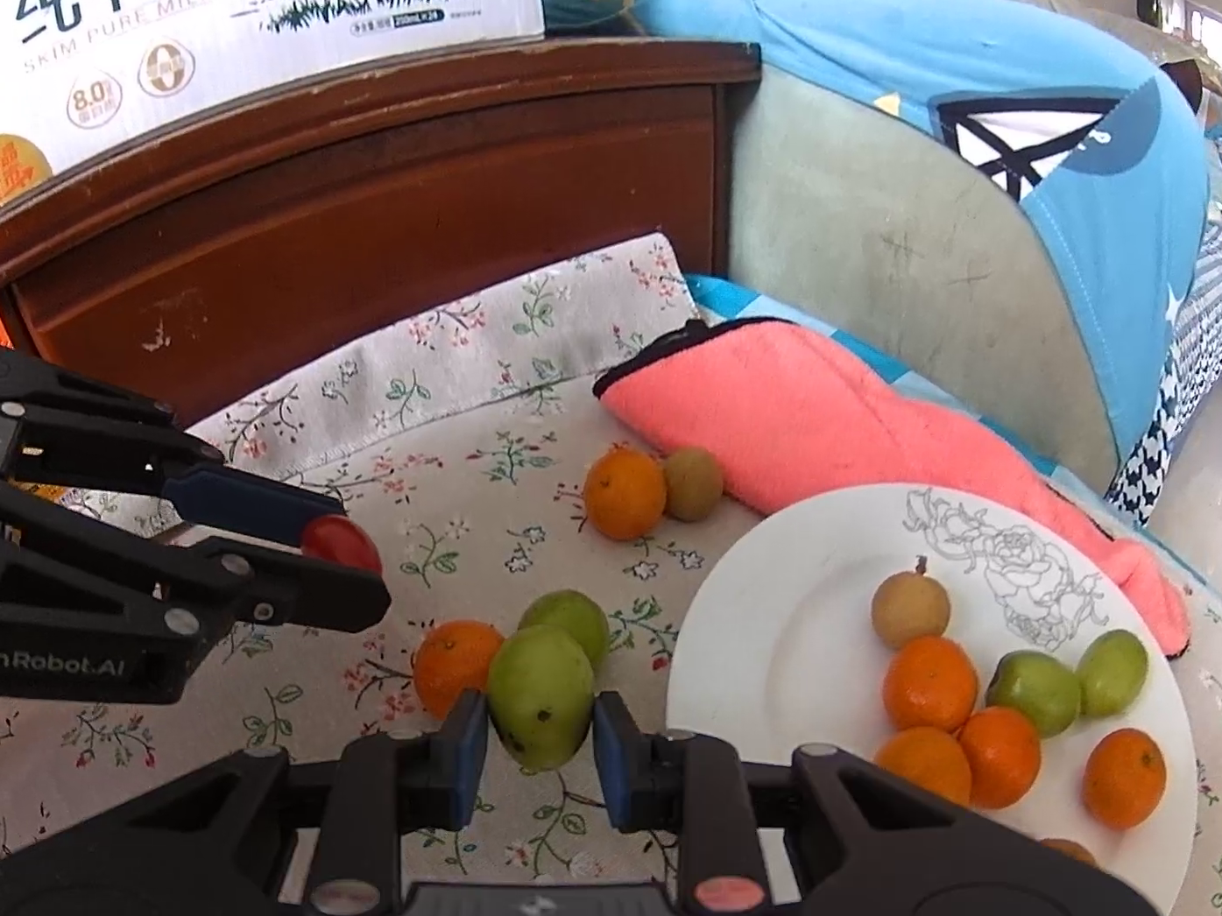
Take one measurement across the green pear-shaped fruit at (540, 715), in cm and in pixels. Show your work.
Actual span ≈ 3.3 cm
Endpoints: (540, 625), (540, 770)
Span in pixels = 770 - 625 = 145 px
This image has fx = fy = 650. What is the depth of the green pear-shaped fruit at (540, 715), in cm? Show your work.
Depth = focal length * actual span / span in pixels = 650 * 3.3 / 145 = 14.8 cm
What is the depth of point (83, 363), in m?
0.26
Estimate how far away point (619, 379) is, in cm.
28.5
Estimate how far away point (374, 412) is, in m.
0.33
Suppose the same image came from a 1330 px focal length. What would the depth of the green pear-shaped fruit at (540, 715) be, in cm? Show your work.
Depth = focal length * actual span / span in pixels = 1330 * 3.3 / 145 = 30.3 cm
